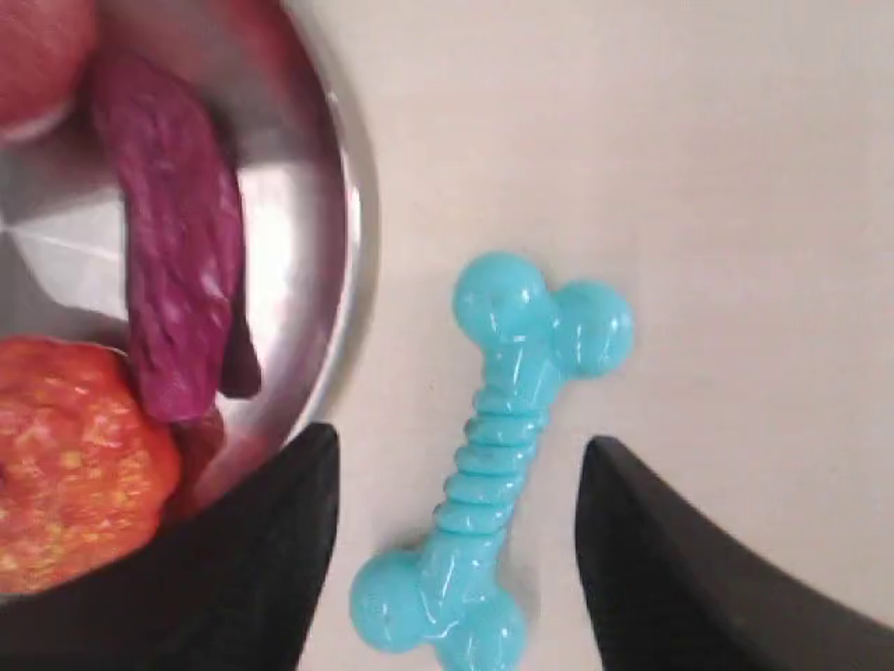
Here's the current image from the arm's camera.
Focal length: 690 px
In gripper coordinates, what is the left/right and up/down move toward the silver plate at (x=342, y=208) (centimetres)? 3.6 cm left, 2.1 cm up
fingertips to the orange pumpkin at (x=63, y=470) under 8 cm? no
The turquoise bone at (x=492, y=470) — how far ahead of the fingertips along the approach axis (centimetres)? 9.2 cm
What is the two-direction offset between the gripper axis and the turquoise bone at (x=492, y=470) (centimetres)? 1.5 cm right, 5.6 cm down
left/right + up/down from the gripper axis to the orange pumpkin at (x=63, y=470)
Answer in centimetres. 11.2 cm left, 4.2 cm down
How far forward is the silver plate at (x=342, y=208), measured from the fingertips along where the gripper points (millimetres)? 141 mm
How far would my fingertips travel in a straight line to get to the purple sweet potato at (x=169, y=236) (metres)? 0.143 m
